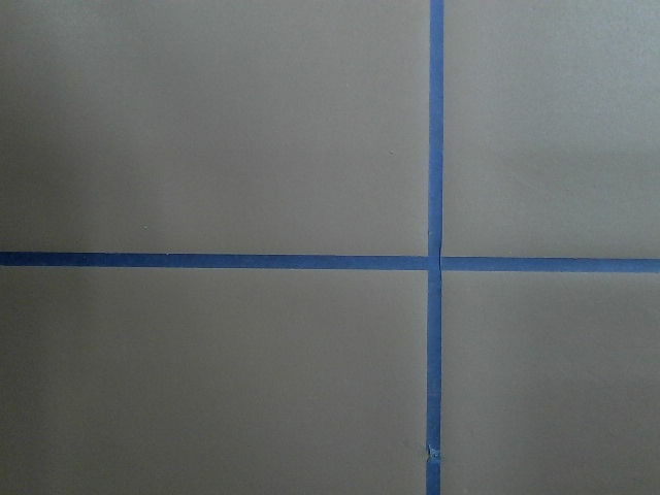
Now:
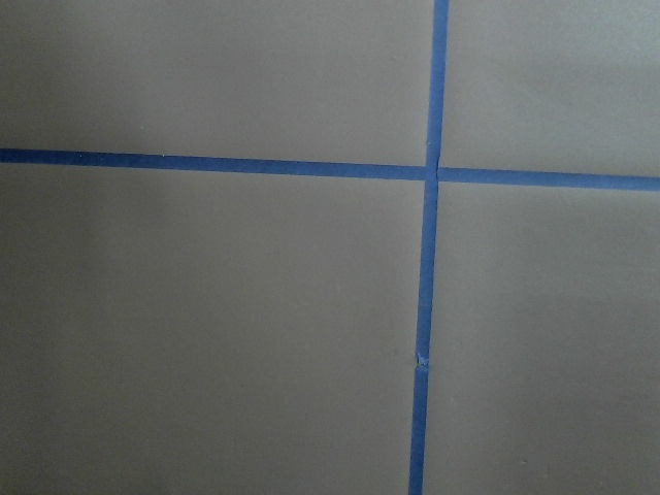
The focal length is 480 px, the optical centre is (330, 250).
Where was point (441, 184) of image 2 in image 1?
[444, 273]
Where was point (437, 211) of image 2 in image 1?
[442, 300]
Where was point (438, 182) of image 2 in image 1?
[441, 271]
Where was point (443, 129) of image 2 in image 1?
[444, 219]
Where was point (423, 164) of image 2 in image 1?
[425, 254]
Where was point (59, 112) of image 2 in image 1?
[61, 214]
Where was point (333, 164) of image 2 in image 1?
[336, 257]
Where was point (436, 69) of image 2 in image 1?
[434, 161]
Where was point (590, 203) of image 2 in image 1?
[592, 287]
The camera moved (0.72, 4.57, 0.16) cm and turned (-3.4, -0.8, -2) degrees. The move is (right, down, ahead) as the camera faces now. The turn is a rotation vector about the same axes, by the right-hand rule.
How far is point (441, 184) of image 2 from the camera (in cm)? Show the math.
In image 1: (444, 273)
Lens distortion: small
Corrected for the turn = (444, 273) rotated by (3.4, 0.8, 2) degrees = (451, 249)
Parallax in y = 249 − 184 = 65 px
Pixels from centre = 249 − 250 = -1 px
Depth = (focal length × move down − pixels from centre × move ahead) ÷ parallax = (480 × 4.57 − (-1) × 0.16) ÷ 65 = (2193.6 − (-0.16)) ÷ 65 = 2193.76 ÷ 65 = 33.8 cm
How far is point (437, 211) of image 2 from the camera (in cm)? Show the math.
In image 1: (442, 300)
Lens distortion: small
Corrected for the turn = (442, 300) rotated by (3.4, 0.8, 2) degrees = (447, 275)
Parallax in y = 275 − 211 = 64 px
Pixels from centre = 275 − 250 = 25 px
Depth = (focal length × move down − pixels from centre × move ahead) ÷ parallax = (480 × 4.57 − 25 × 0.16) ÷ 64 = (2193.6 − 4) ÷ 64 = 2189.6 ÷ 64 = 34.2 cm
